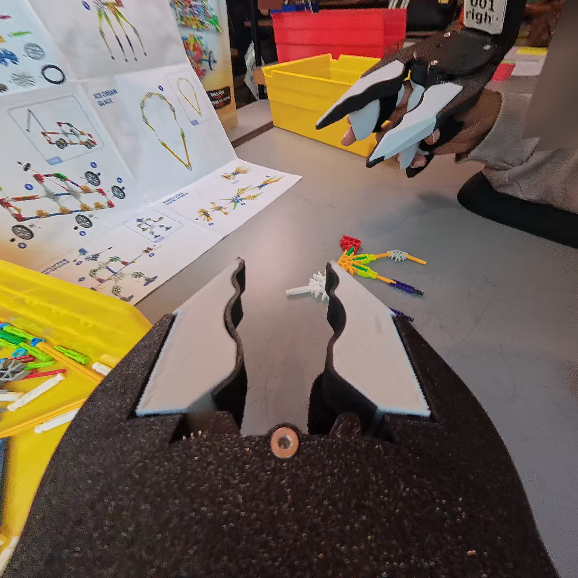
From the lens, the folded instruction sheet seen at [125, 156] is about 32.8 cm away.
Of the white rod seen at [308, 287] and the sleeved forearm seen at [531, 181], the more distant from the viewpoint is the sleeved forearm.
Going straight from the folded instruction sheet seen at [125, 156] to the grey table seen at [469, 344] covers 45.3 cm.
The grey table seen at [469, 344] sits 20.6 cm from the camera.
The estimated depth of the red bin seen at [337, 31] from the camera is 55.8 cm.
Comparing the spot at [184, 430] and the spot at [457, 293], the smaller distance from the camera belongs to the spot at [184, 430].
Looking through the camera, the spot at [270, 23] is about 238.6 cm away.
